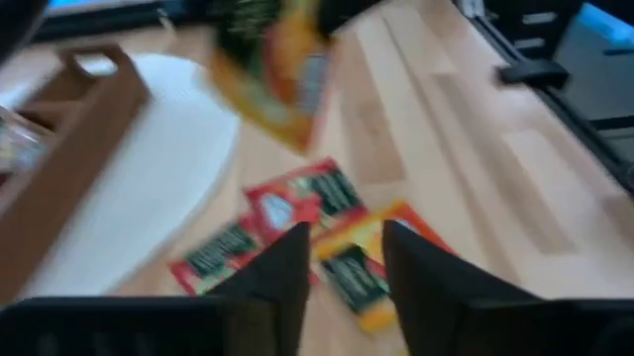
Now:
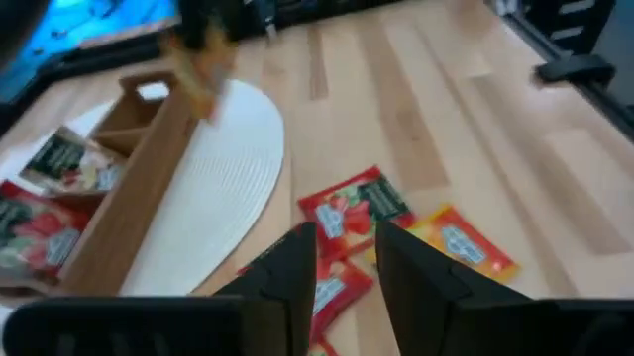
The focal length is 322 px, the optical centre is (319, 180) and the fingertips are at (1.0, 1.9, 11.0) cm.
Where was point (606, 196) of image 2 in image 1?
[556, 196]
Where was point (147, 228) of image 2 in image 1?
[69, 216]
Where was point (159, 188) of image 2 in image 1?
[90, 172]
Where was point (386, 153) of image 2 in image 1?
[343, 146]
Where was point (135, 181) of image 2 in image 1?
[61, 160]
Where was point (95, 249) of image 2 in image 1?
[3, 235]
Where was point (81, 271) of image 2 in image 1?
out of view
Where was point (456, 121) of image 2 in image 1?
[417, 116]
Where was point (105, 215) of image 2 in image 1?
[17, 196]
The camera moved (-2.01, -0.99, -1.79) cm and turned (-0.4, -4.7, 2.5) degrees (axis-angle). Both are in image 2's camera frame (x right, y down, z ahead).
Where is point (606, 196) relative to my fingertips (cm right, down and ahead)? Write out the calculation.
Match in image 1: (556, 196)
Lens distortion: small
Corrected for the turn = (556, 196) rotated by (0.4, 4.7, -2.5) degrees = (600, 183)
Shift in y = 183 - 196 = -13 px
Pixels from centre = 183 - 180 = 3 px
Depth = (focal length · move down - pixels from centre · move ahead) / shift = (322 · (-0.99) - 3 · (-1.79)) / (-13) = (-318.78 - (-5.37)) / (-13) = -313.41 / (-13) = 24.1 cm
Right of the camera ≈ 21.8 cm
Down from the camera ≈ 1.2 cm
Offset = (right, down, depth) - fingertips = (21.8, 1.2, 24.1) - (1.0, 1.9, 11.0) = (20.8, -0.7, 13.1) cm
Would closing now pinch that exact spot? no
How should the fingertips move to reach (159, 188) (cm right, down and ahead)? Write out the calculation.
Match in image 1: (90, 172)
Lens distortion: small
Corrected for the turn = (90, 172) rotated by (0.4, 4.7, -2.5) degrees = (127, 179)
Shift in x = 127 - 159 = -32 px
Pixels from centre = 127 - 319 = -192 px
Depth = (focal length · move right - pixels from centre · move ahead) / shift = (322 · (-2.01) - (-192) · (-1.79)) / (-32) = (-647.22 - 343.68) / (-32) = -990.9 / (-32) = 31.0 cm
Right of the camera = (x - centre x) · depth / focal length = (159 - 319) · 31.0 / 322 = -15.4 cm
Down from the camera = (y - centre y) · depth / focal length = (188 - 180) · 31.0 / 322 = 0.8 cm
Offset = (right, down, depth) - fingertips = (-15.4, 0.8, 31.0) - (1.0, 1.9, 11.0) = (-16.4, -1.1, 20.0) cm
Would closing now pinch that exact spot? no
